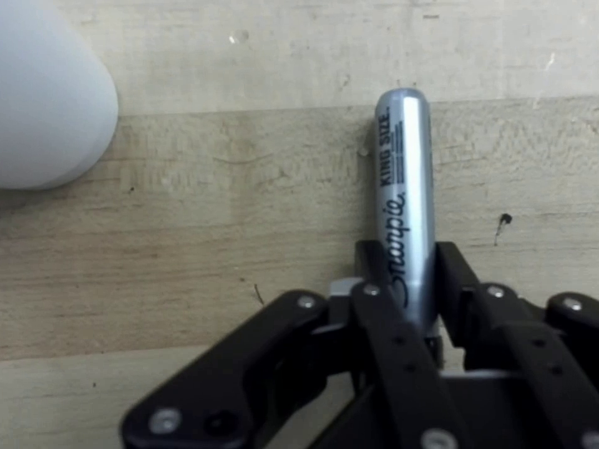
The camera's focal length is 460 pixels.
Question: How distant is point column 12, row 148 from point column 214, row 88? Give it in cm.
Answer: approximately 7.7cm

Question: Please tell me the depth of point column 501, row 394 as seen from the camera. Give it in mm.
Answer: approximately 89mm

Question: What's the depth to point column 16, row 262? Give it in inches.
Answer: approximately 7.1in

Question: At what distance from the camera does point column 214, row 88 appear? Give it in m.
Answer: approximately 0.186m

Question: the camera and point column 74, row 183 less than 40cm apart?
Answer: yes

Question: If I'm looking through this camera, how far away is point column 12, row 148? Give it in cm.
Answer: approximately 13.4cm

